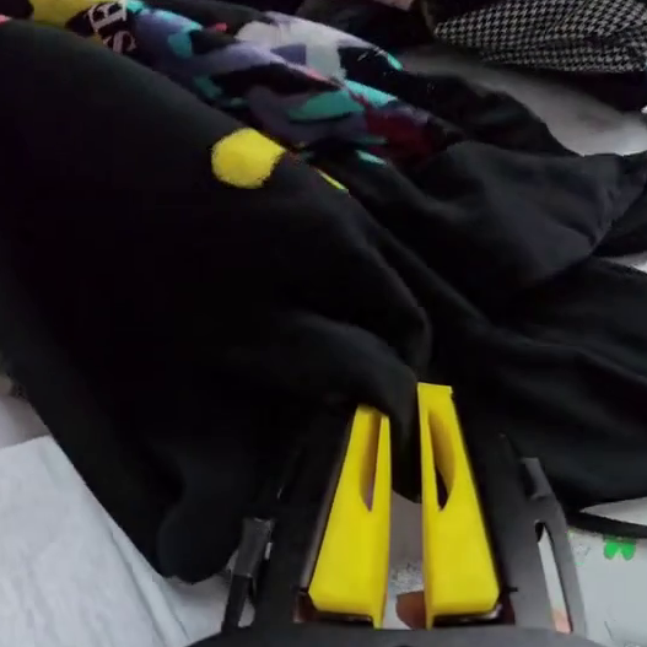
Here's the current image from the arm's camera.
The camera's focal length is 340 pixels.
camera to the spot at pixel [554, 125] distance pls Around 35.3 centimetres
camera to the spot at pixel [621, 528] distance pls Around 15.8 centimetres
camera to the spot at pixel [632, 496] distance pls Around 16.2 centimetres
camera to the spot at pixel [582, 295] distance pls Around 23.1 centimetres
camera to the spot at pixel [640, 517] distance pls Around 15.7 centimetres
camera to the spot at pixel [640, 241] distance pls Around 25.0 centimetres
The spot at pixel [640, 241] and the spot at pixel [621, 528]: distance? Around 27.7 centimetres
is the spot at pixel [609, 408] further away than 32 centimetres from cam No
